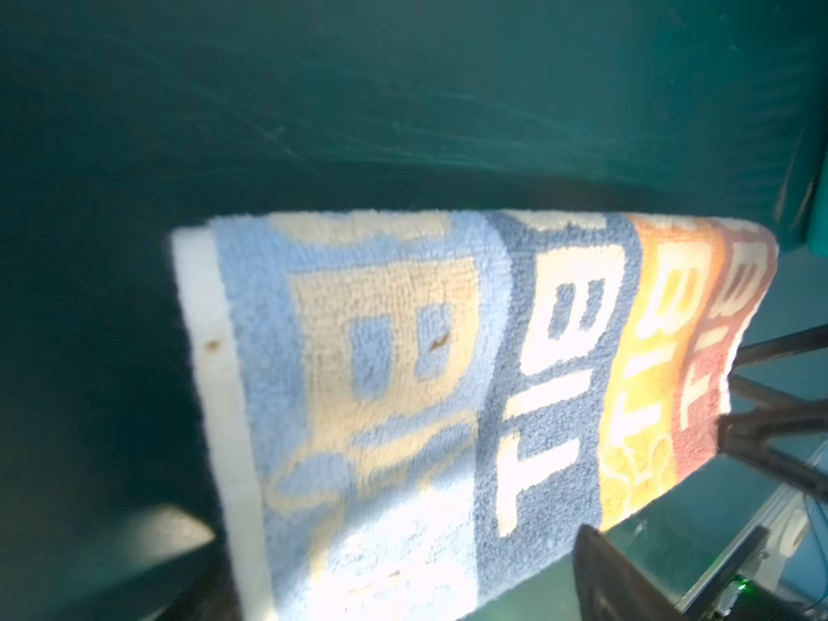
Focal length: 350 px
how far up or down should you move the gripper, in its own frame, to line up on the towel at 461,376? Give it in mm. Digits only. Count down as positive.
-39
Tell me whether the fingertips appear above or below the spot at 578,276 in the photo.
below
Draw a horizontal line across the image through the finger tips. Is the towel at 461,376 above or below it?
above
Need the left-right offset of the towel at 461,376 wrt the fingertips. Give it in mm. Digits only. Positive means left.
-11
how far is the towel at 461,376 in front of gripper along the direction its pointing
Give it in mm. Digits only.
7
